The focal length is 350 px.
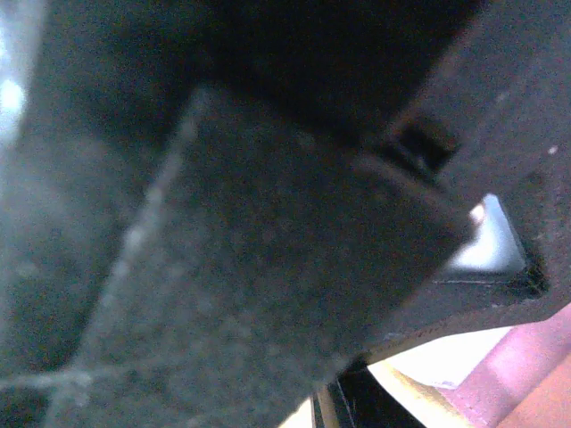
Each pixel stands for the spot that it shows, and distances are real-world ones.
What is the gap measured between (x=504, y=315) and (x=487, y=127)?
0.198 feet

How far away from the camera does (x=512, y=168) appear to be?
0.122ft

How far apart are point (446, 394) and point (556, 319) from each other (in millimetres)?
40

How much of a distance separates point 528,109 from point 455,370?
0.335 feet

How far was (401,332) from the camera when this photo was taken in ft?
0.203

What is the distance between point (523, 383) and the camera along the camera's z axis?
10.3 cm

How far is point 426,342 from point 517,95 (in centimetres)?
5.4

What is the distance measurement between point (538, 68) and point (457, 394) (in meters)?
0.111

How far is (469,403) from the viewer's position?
4.27 inches

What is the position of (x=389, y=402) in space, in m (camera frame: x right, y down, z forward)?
(0.016, 0.029, 0.054)

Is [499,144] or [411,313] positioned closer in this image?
[499,144]

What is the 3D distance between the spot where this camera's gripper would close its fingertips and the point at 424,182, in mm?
72

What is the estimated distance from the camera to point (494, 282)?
79 millimetres

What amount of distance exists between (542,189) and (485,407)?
8.9 cm

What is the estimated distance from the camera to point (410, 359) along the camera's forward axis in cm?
11.5

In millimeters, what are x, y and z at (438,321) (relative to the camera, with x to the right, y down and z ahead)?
(29, 20, 66)

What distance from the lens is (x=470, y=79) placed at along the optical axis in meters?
0.030

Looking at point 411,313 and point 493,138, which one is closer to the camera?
point 493,138

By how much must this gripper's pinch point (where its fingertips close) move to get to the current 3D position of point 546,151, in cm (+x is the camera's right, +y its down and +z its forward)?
(2.8, -4.0, -5.8)

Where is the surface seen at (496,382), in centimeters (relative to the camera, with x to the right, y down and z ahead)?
(6.4, 5.2, 10.6)

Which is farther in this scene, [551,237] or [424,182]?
[551,237]

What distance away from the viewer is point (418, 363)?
11.4cm

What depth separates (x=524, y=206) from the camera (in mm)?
55
